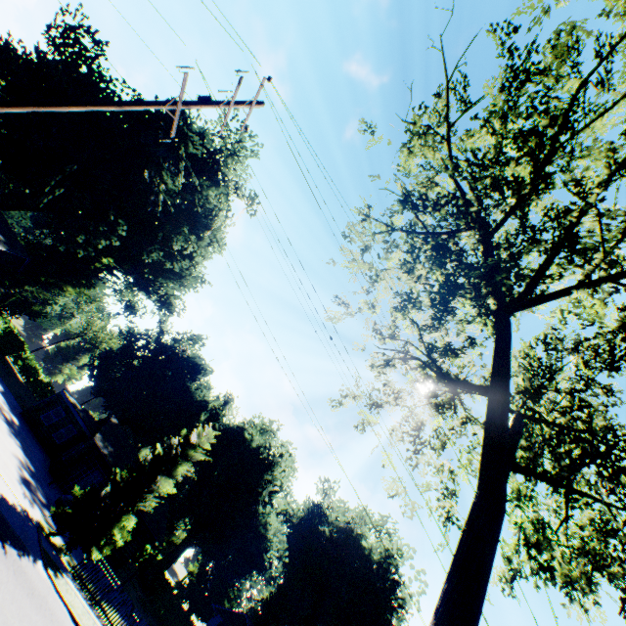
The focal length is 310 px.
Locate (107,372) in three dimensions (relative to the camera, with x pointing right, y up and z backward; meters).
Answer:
(-32.56, -9.36, -49.50)

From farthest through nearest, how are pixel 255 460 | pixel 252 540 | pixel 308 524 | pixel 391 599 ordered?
pixel 308 524 → pixel 391 599 → pixel 255 460 → pixel 252 540

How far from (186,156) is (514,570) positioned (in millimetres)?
40039

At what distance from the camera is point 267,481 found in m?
39.7

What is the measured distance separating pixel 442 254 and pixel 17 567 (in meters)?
18.4

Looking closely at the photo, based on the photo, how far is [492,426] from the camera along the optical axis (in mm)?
6723

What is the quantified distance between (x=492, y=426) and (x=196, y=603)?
7050 centimetres

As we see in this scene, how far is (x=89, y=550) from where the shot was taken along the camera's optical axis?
15516mm

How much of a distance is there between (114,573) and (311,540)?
43.6 m

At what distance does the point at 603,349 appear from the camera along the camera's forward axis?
10000 mm

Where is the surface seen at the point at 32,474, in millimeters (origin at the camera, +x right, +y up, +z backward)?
(-17724, -10239, -19797)

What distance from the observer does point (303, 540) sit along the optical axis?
59844 millimetres

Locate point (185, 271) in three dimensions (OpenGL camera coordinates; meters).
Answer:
(-19.66, 6.40, -48.22)

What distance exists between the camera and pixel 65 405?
97.6ft

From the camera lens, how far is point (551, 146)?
23.4 ft

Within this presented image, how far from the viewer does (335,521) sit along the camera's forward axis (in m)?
67.2

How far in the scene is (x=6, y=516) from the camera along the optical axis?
12.3m

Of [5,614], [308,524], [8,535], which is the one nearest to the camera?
[5,614]

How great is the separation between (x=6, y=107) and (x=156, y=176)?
2817cm

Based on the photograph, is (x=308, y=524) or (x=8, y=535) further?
(x=308, y=524)

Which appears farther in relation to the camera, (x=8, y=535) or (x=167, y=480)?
(x=167, y=480)

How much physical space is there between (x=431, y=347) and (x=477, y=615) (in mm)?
9095

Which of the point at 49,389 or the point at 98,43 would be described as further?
the point at 49,389
